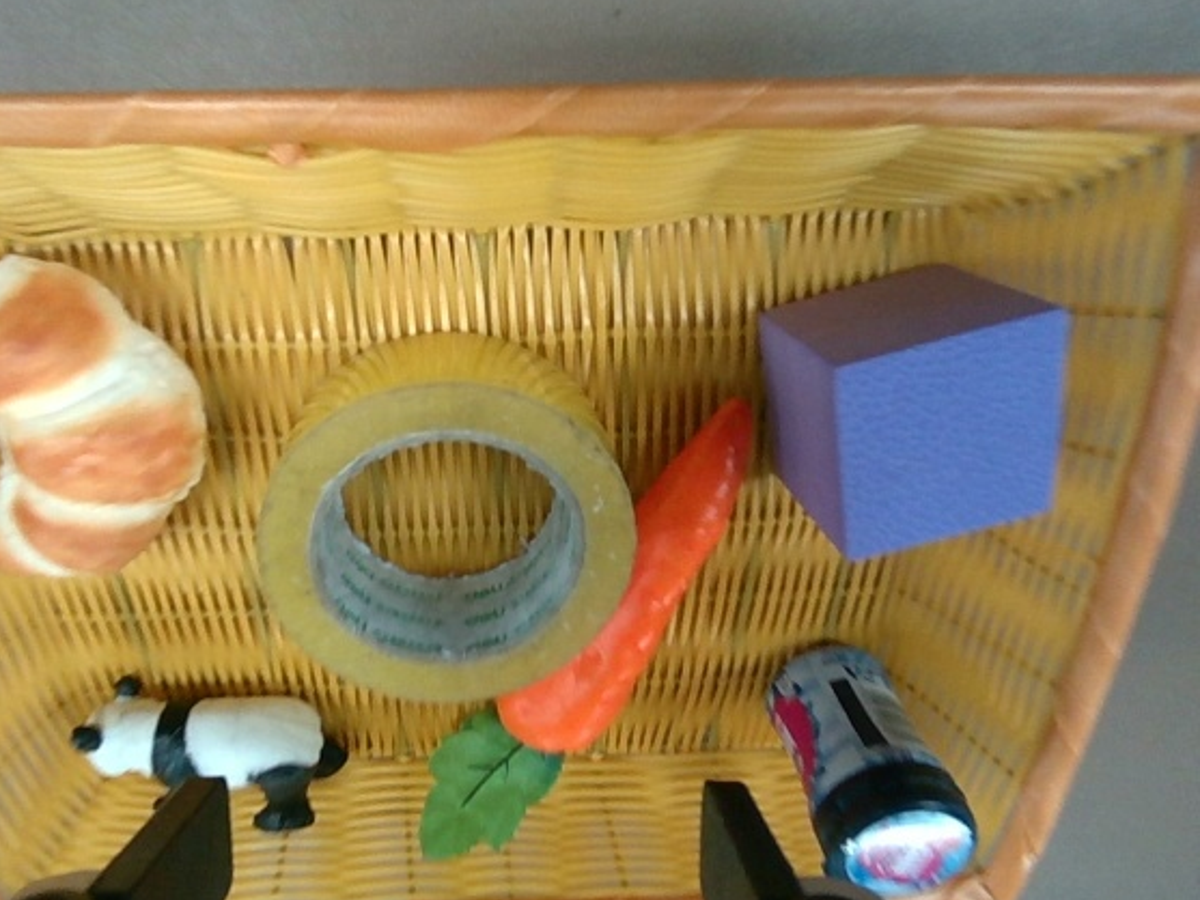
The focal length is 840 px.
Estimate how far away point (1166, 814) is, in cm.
39.2
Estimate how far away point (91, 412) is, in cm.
22.3
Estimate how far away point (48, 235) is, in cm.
24.0
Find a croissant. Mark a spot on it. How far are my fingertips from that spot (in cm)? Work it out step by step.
Where the fingertips would meet: at (465, 832), depth ~ 16.4 cm
Croissant: at (95, 405), depth ~ 22.3 cm
Ahead = object depth - fingertip depth = 22.3 - 16.4 = 5.9 cm
Right of the fingertips ~ -10.3 cm
Down from the fingertips ~ -9.2 cm
Total distance = sqrt(ahead**2 + right**2 + down**2) = sqrt(5.9**2 + (-10.3)**2 + (-9.2)**2) = 15.0 cm
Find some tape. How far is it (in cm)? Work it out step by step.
Location: (397, 631)
Opposite edges: (403, 697), (500, 341)
Size in pixels = sqrt((500 - 403)**2 + (697 - 341)**2) = 369 px
Actual size ~ 11.7 cm
Depth = focal length * actual size / size in pixels = 840 * 11.7 / 369 = 26.6 cm
